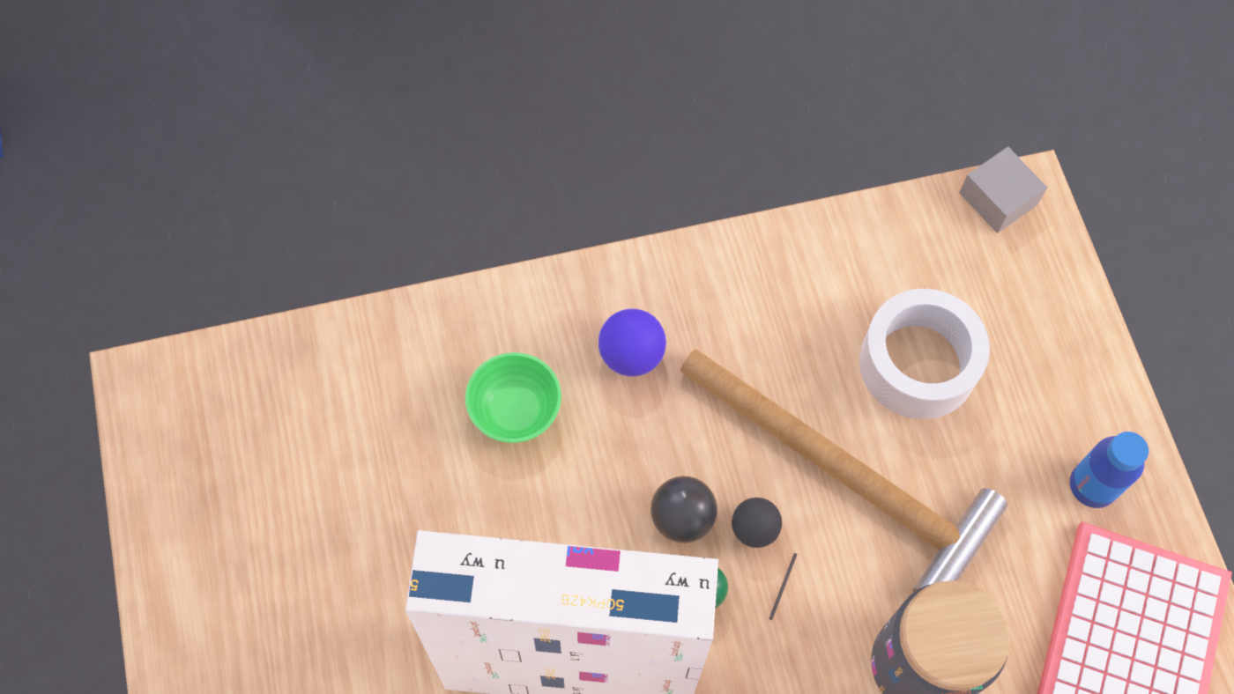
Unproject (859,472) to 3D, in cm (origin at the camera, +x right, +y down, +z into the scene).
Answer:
(20.8, 10.8, 127.1)

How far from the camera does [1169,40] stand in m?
2.53

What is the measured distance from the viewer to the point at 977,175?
1.38 metres

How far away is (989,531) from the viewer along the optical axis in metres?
1.26

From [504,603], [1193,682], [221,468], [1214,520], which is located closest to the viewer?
[504,603]

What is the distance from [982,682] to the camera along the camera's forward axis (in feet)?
3.62

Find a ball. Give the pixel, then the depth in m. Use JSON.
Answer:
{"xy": [632, 342], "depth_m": 1.281}

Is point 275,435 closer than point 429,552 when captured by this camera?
No

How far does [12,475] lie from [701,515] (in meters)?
1.37

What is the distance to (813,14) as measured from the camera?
2.54 metres

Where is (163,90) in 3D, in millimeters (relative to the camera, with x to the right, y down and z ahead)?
(-754, -427, 2465)

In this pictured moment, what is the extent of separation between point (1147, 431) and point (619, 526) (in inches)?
18.81

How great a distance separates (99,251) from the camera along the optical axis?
92.35 inches

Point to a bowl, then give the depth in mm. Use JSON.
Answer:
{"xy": [513, 397], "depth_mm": 1317}

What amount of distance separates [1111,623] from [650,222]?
1.28m

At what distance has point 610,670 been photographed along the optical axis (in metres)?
1.08

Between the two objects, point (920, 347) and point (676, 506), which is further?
point (920, 347)

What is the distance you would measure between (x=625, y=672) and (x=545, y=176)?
1433 millimetres

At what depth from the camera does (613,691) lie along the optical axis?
1156 millimetres
